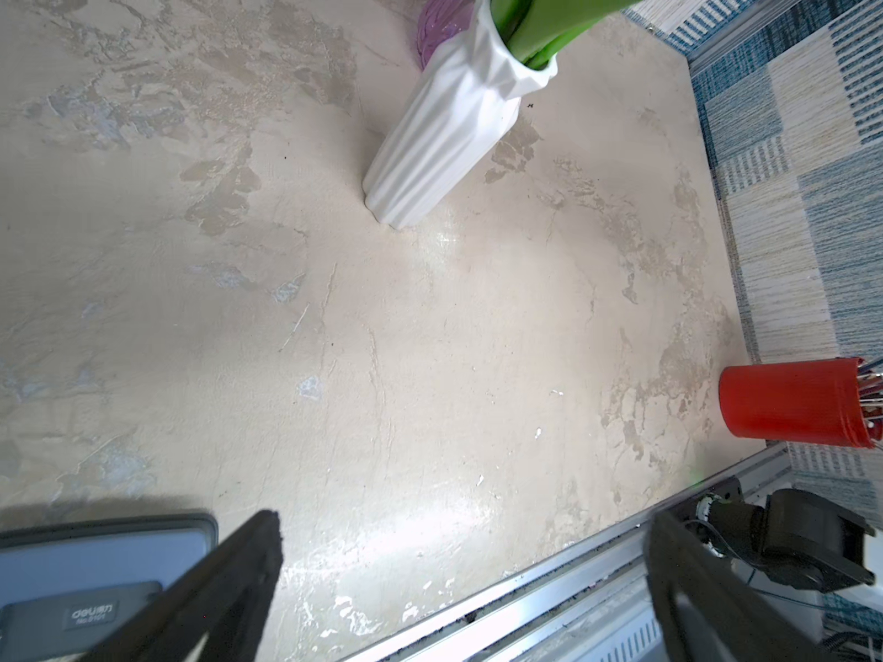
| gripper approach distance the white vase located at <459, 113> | 17 centimetres |
